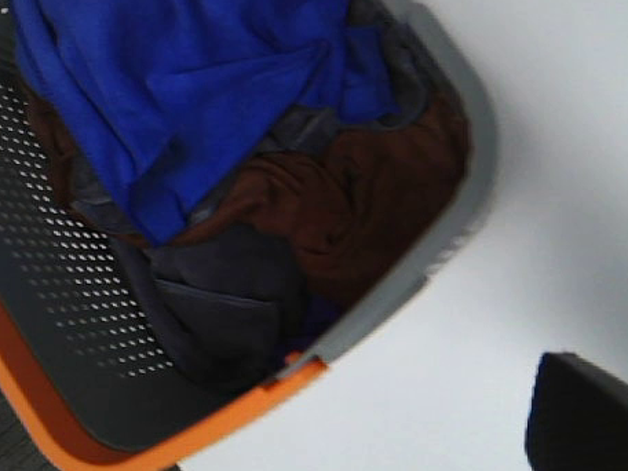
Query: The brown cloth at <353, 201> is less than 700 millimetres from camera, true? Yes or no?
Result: yes
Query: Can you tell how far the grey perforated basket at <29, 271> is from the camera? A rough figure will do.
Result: 394 millimetres
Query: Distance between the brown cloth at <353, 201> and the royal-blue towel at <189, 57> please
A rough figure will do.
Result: 149 millimetres
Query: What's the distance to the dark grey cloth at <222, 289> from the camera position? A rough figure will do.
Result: 425 millimetres
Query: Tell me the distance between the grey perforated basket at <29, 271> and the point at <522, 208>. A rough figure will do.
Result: 305 millimetres
